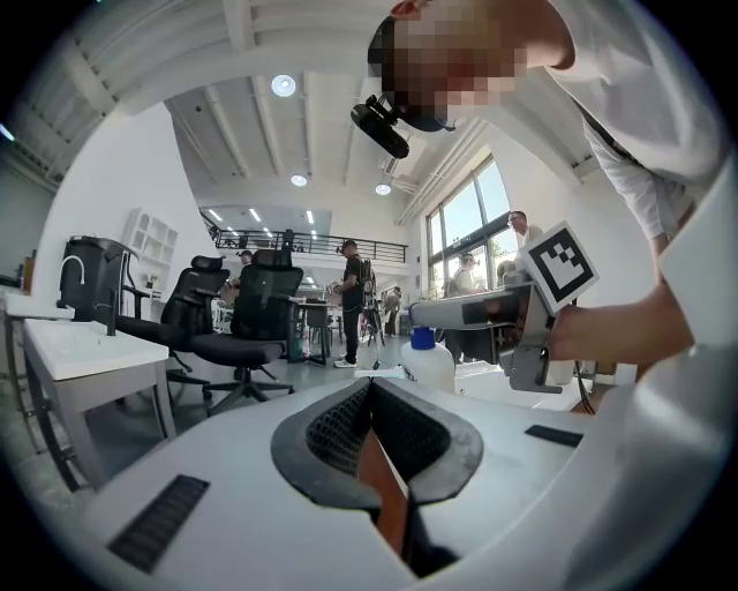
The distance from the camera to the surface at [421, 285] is 229 in.
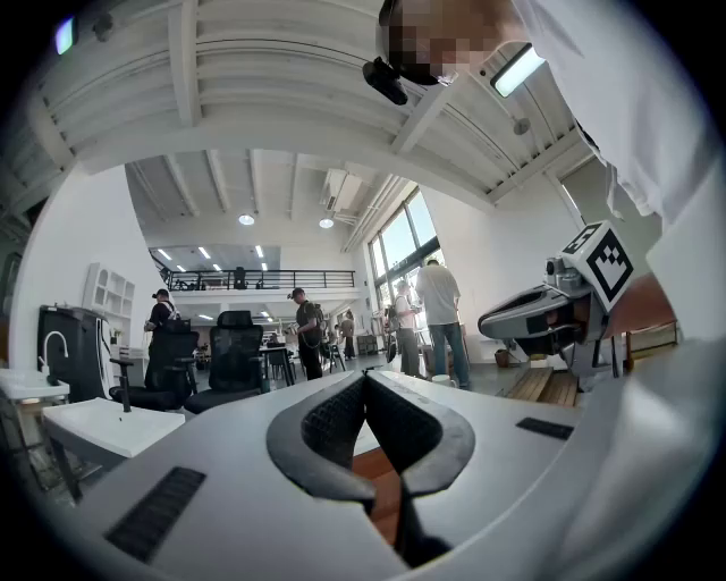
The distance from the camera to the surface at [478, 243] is 106 in.
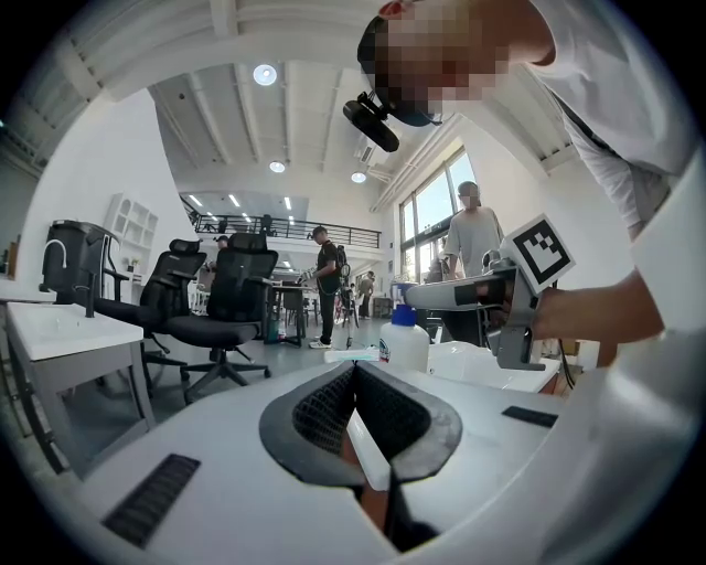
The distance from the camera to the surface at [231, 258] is 46 in.
